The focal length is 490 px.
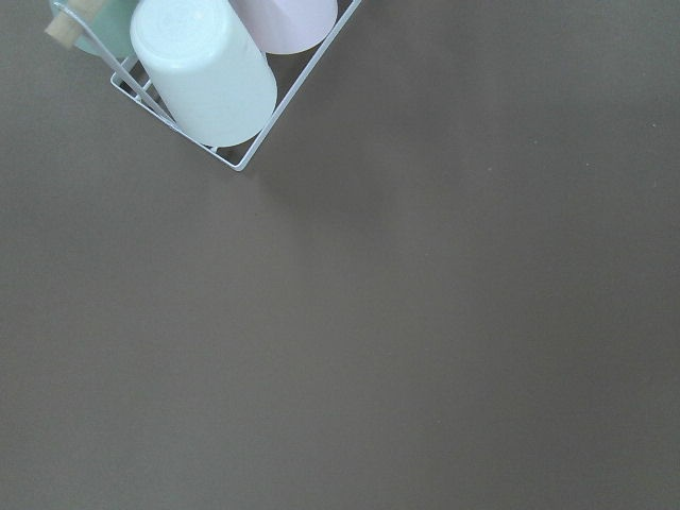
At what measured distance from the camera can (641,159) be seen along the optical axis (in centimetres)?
42.7

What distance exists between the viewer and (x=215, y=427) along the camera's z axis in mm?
411

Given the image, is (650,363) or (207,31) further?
(650,363)

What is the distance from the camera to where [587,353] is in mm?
416

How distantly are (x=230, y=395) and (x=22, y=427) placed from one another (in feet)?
0.574

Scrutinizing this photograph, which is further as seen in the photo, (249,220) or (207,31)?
(249,220)

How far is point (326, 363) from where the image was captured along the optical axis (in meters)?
0.415

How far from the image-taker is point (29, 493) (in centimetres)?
40.7

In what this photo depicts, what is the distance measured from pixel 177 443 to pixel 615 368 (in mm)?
372

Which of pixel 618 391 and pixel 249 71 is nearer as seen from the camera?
pixel 249 71

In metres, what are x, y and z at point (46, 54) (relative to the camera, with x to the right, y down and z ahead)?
(-0.257, -0.178, 0.430)

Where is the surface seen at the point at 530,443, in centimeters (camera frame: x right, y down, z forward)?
(15.8, 15.5, 41.1)

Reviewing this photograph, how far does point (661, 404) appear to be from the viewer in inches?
16.29

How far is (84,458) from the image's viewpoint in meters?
0.409

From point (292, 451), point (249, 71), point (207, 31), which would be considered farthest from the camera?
point (292, 451)

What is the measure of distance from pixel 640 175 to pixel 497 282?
15.5 centimetres

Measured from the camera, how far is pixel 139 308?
417 millimetres

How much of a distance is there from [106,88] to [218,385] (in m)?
0.273

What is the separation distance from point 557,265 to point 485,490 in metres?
0.198

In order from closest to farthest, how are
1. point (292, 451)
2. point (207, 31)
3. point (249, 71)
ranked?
point (207, 31) → point (249, 71) → point (292, 451)

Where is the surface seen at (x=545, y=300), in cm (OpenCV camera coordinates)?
(17.4, 3.6, 41.9)

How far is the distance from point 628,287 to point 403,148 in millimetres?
225

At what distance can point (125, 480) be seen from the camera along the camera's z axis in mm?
408
